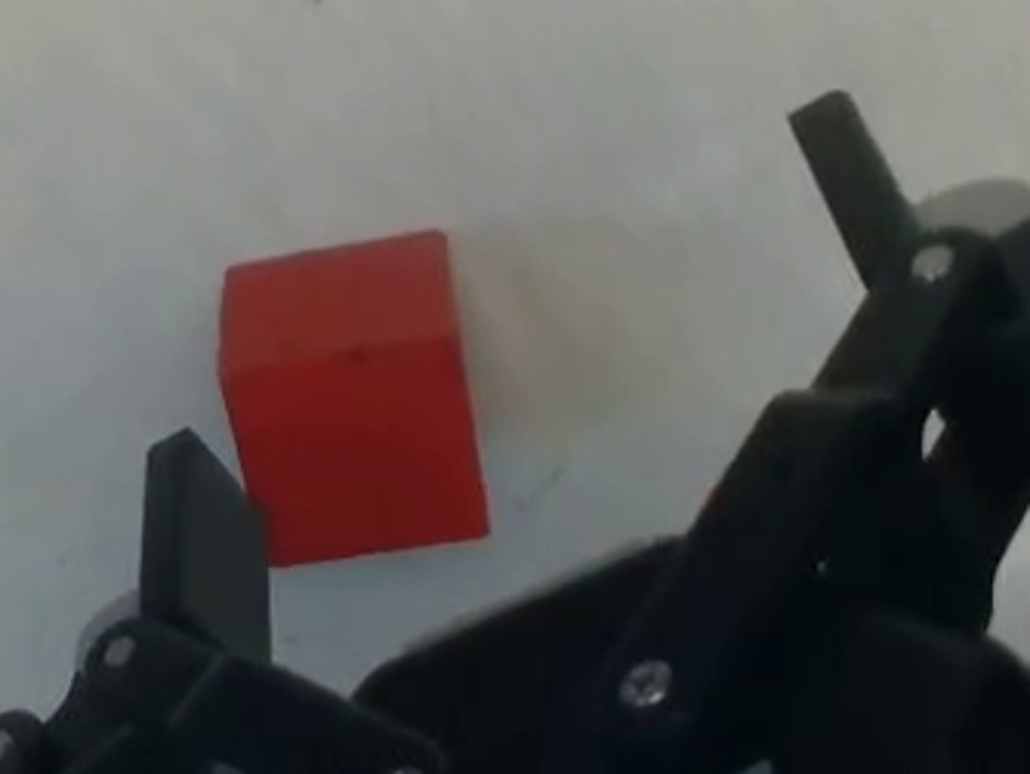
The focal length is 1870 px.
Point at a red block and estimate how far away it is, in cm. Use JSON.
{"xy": [346, 393], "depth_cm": 37.3}
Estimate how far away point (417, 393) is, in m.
0.37
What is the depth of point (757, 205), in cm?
40.4
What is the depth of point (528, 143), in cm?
39.8
